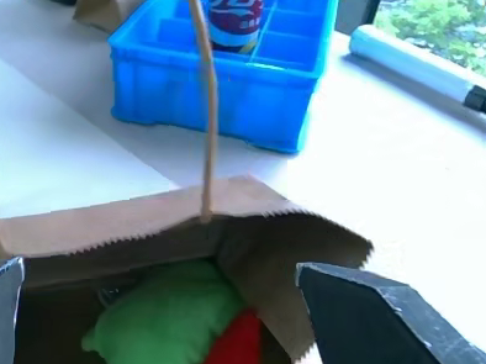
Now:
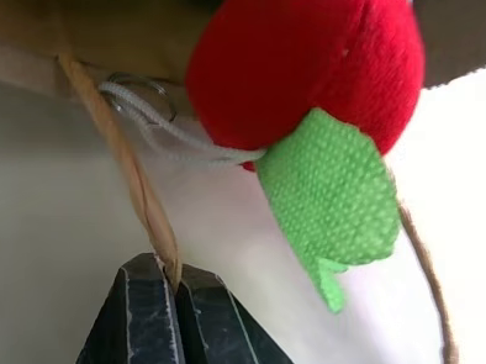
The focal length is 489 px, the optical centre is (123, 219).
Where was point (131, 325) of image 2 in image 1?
on the gripper
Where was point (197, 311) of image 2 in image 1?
on the gripper
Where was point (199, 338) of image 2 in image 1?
on the gripper
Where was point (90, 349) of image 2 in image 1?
on the gripper
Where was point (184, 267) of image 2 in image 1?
out of view
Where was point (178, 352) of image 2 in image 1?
on the gripper
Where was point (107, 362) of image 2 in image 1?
on the gripper
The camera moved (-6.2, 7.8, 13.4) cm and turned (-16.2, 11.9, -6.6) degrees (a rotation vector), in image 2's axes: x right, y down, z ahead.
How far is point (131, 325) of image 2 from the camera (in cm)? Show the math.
Match in image 1: it moves with the camera, so can't triangulate
Estimated depth: about 6.8 cm
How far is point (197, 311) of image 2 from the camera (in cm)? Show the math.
Match in image 1: it moves with the camera, so can't triangulate
Estimated depth: about 7.1 cm
